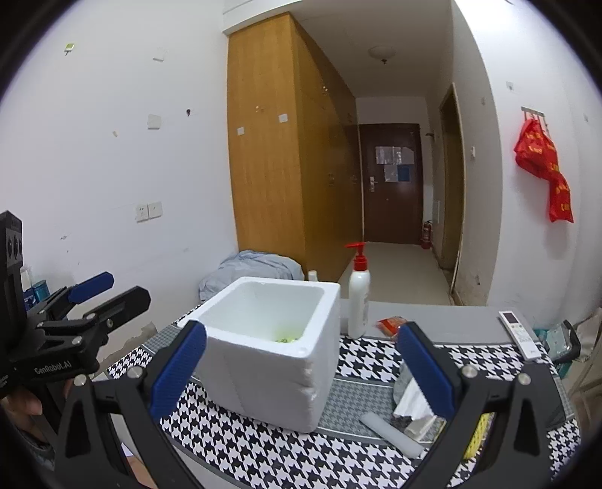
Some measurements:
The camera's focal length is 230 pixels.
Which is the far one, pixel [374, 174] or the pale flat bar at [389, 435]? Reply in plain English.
That would be pixel [374, 174].
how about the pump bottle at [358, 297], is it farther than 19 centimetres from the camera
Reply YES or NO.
YES
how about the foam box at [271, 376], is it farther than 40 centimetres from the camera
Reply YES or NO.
NO
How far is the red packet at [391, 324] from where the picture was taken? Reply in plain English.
The camera is 45 centimetres from the red packet at [391, 324].
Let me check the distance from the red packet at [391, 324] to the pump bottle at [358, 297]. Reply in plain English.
roughly 11 centimetres
